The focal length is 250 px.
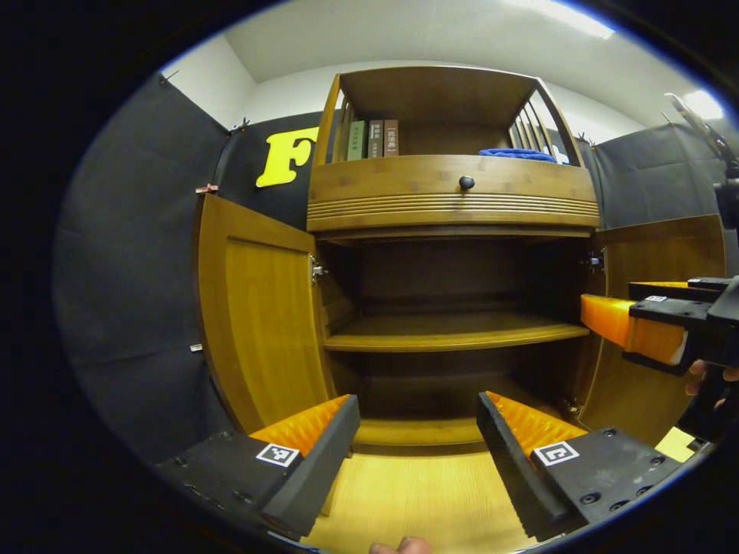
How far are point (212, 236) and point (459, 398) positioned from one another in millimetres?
731

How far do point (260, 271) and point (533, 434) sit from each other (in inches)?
11.19

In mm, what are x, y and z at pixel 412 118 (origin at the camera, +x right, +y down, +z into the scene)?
(125, -672, 733)

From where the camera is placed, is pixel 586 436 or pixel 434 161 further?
pixel 434 161

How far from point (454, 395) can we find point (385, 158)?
728mm

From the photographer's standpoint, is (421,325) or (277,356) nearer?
(277,356)

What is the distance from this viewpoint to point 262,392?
0.220 m

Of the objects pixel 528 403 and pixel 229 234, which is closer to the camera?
pixel 229 234

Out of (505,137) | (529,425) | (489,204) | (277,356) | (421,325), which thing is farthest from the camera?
(505,137)

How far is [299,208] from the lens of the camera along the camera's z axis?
2.898ft

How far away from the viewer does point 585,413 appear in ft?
0.938

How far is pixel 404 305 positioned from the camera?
759mm

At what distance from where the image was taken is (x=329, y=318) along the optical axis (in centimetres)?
50.3

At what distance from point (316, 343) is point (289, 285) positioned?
5.73 inches

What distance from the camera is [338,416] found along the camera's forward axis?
0.117 m

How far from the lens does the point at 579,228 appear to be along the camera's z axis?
0.327m

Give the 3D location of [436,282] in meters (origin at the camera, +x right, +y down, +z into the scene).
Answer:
(0.209, 0.018, 0.744)

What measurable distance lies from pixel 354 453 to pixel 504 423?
1.961 ft

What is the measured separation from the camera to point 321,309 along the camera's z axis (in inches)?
18.31

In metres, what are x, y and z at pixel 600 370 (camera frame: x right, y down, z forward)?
(0.425, 0.207, 0.278)

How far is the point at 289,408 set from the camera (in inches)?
10.63

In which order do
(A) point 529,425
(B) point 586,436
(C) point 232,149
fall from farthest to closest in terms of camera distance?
(C) point 232,149 → (A) point 529,425 → (B) point 586,436

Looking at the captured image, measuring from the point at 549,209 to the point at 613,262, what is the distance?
0.164 metres
